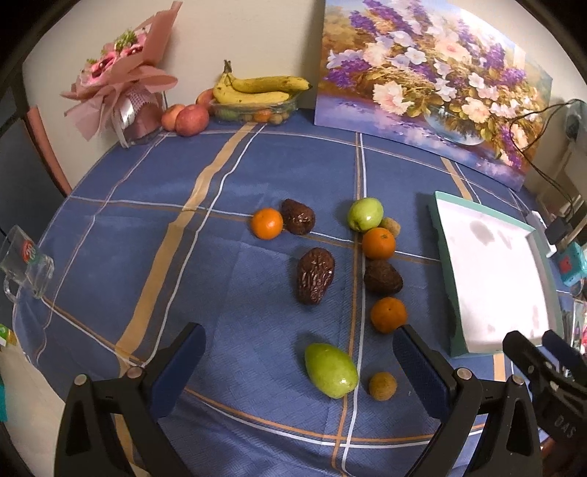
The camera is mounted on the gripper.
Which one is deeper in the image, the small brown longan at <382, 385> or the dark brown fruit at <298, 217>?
The dark brown fruit

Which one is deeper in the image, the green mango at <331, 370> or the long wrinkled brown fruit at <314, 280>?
The long wrinkled brown fruit

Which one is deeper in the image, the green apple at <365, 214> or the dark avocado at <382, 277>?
The green apple

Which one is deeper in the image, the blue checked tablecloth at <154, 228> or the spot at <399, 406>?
The blue checked tablecloth at <154, 228>

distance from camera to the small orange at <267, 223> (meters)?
0.237 m

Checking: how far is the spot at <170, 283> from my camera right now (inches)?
8.6 in

